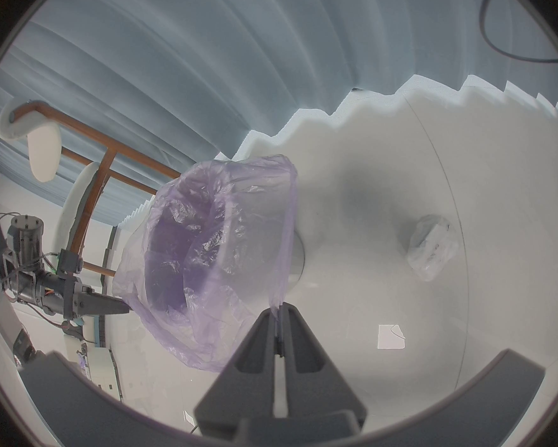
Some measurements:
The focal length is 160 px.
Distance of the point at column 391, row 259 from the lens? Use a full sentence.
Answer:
The point at column 391, row 259 sits 26.1 centimetres from the camera.
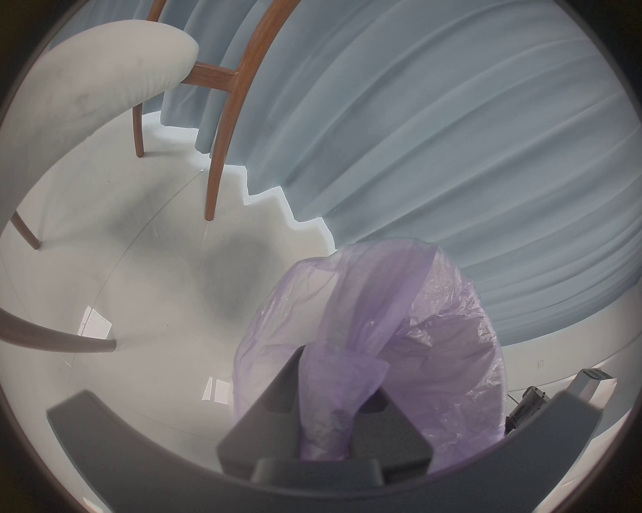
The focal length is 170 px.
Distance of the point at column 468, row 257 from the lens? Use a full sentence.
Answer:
The point at column 468, row 257 sits 54.3 centimetres from the camera.
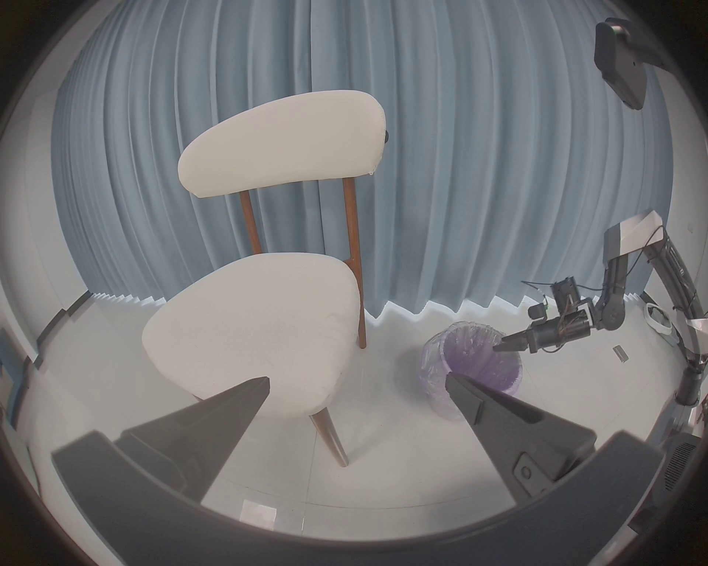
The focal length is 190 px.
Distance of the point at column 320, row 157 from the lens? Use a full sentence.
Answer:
The point at column 320, row 157 sits 32.4 centimetres from the camera.
